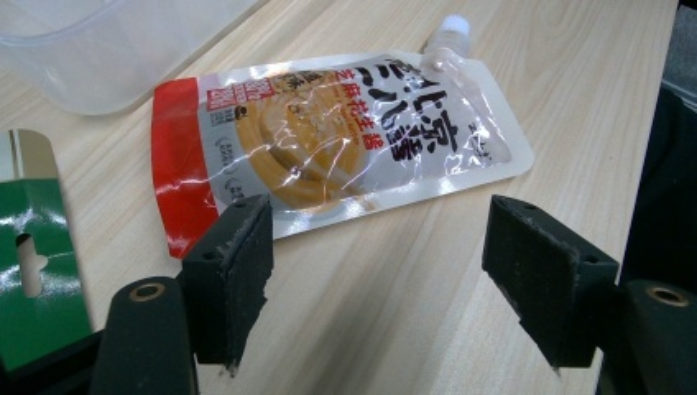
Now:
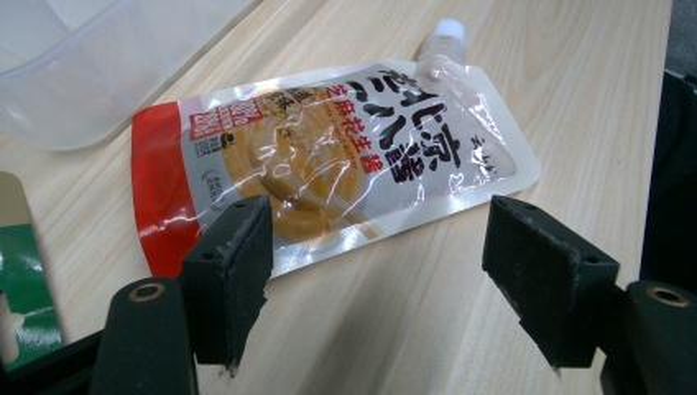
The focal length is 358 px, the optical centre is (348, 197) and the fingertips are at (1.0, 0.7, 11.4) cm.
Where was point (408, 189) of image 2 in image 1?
[405, 168]
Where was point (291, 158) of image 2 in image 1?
[299, 132]
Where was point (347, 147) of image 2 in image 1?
[351, 125]
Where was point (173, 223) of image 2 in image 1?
[187, 183]
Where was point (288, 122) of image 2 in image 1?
[297, 100]
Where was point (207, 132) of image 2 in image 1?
[223, 105]
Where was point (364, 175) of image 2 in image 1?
[365, 151]
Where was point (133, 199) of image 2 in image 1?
[152, 161]
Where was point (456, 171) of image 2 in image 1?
[452, 155]
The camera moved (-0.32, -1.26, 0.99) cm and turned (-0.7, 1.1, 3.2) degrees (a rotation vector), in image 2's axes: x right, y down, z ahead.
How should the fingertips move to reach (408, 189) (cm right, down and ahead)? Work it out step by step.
Match in image 1: (405, 168)
Lens distortion: small
Corrected for the turn = (405, 168) rotated by (0.7, -1.1, -3.2) degrees = (396, 161)
Disparity in y = 161 − 189 = -28 px
Pixels from centre = 161 − 197 = -36 px
Depth = (focal length × move down − pixels from centre × move ahead) / disparity = (358 × (-1.26) − (-36) × 0.99) / (-28) = (-451.08 − (-35.64)) / (-28) = -415.44 / (-28) = 14.8 cm
Right of the camera = (x − centre x) × depth / focal length = (408 − 348) × 14.8 / 358 = 2.5 cm
Down from the camera = (y − centre y) × depth / focal length = (189 − 197) × 14.8 / 358 = -0.3 cm
From the fingertips = (right, down, depth) − fingertips = (2.5, -0.3, 14.8) − (1.0, 0.7, 11.4) = (1.5, -1.0, 3.4) cm
Between the fingers? no
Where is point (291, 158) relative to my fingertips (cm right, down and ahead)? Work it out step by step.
Match in image 1: (299, 132)
Lens distortion: small
Corrected for the turn = (299, 132) rotated by (0.7, -1.1, -3.2) degrees = (288, 130)
Disparity in y = 130 − 158 = -28 px
Pixels from centre = 130 − 197 = -67 px
Depth = (focal length × move down − pixels from centre × move ahead) / disparity = (358 × (-1.26) − (-67) × 0.99) / (-28) = (-451.08 − (-66.33)) / (-28) = -384.75 / (-28) = 13.7 cm
Right of the camera = (x − centre x) × depth / focal length = (291 − 348) × 13.7 / 358 = -2.2 cm
Down from the camera = (y − centre y) × depth / focal length = (158 − 197) × 13.7 / 358 = -1.5 cm
From the fingertips = (right, down, depth) − fingertips = (-2.2, -1.5, 13.7) − (1.0, 0.7, 11.4) = (-3.2, -2.2, 2.3) cm
Between the fingers? no
